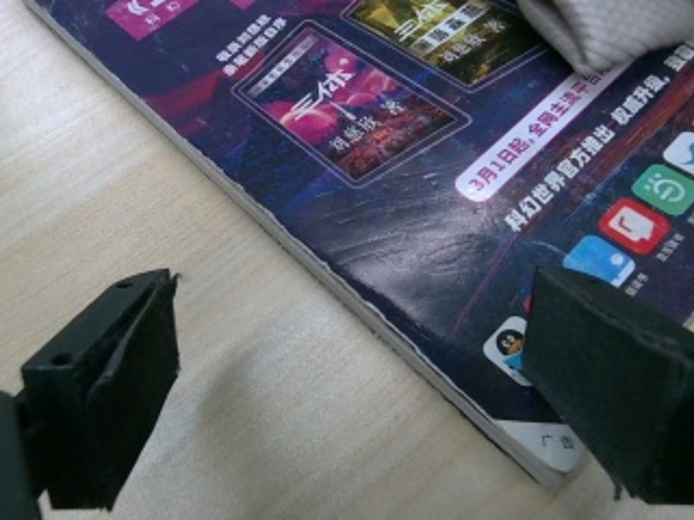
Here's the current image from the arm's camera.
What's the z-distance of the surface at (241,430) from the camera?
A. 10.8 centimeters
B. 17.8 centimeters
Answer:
A. 10.8 centimeters
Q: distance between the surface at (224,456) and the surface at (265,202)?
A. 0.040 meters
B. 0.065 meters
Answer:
B. 0.065 meters
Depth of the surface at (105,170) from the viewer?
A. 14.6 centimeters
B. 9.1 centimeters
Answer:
A. 14.6 centimeters
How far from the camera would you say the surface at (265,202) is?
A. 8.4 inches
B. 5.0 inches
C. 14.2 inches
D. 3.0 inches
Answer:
B. 5.0 inches
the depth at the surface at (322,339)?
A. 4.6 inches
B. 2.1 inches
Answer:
A. 4.6 inches
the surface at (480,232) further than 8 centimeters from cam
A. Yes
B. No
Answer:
A. Yes
